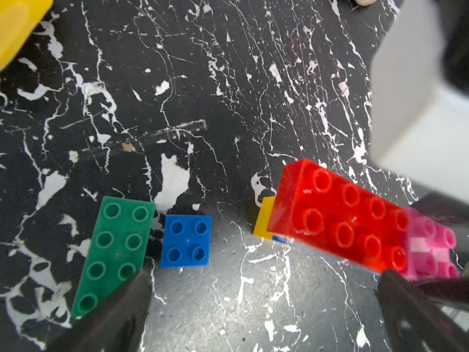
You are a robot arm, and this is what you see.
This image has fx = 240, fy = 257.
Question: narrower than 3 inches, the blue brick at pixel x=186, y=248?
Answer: Yes.

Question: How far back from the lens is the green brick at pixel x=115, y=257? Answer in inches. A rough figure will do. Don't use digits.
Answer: Six inches.

